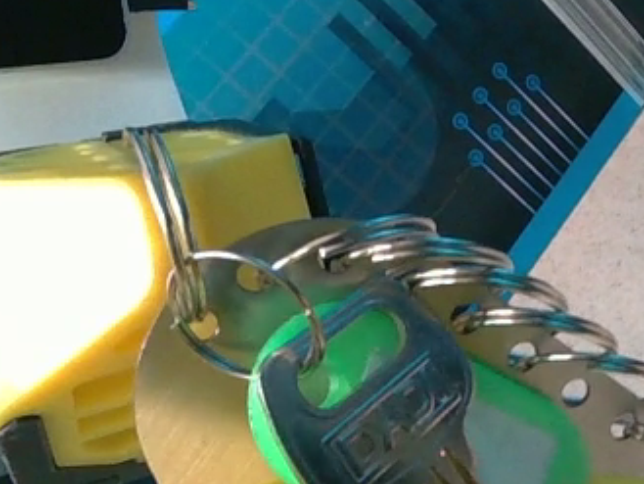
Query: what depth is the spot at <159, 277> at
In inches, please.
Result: The depth is 3.9 in.
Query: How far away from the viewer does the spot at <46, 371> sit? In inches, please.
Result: The camera is 4.1 in from the spot at <46, 371>.
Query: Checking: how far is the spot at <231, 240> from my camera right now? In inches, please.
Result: Looks like 4.0 in.
